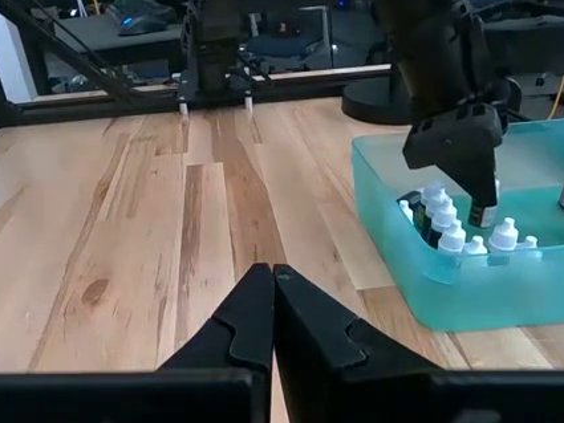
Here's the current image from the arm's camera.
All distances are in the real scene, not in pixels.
the spot at (307, 25) / the spot at (70, 277) distance = 3466 millimetres.
the spot at (70, 277) camera distance = 338 millimetres.
farther from lens, the spot at (417, 202) or the spot at (418, 337) = The spot at (417, 202).
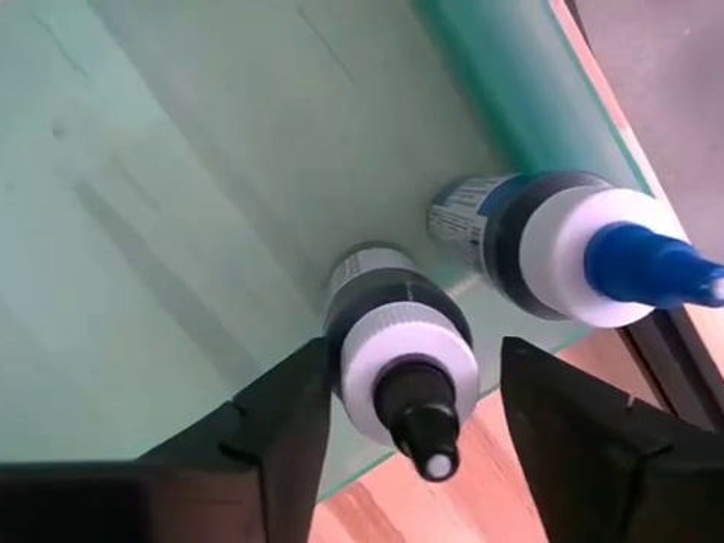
the spot at (17, 290) / the spot at (104, 202) distance = 45 millimetres.
the spot at (652, 279) camera distance = 78 millimetres.
farther from lens, the spot at (17, 290) or the spot at (616, 418) = The spot at (17, 290).
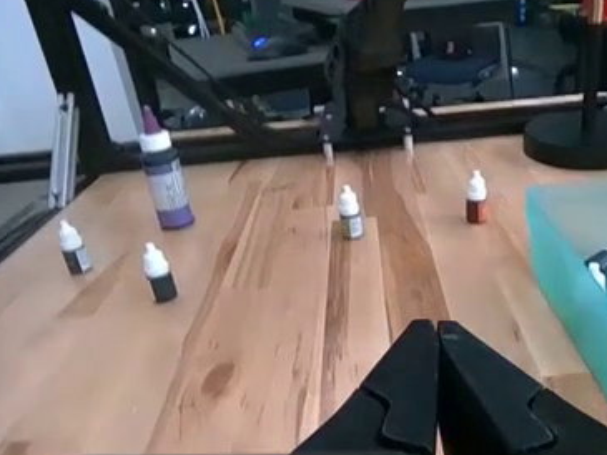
the spot at (19, 52) / the spot at (285, 233) distance = 2597 millimetres.
the spot at (483, 271) camera distance = 413 millimetres.
farther from lens, the spot at (554, 30) or the spot at (285, 233) = The spot at (554, 30).
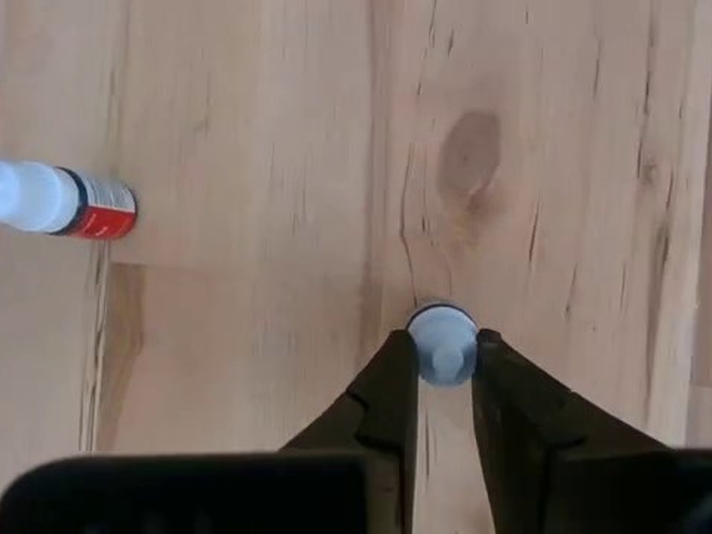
the spot at (236, 352) / the spot at (144, 198) distance = 57 millimetres.
the spot at (401, 43) camera distance = 143 millimetres.
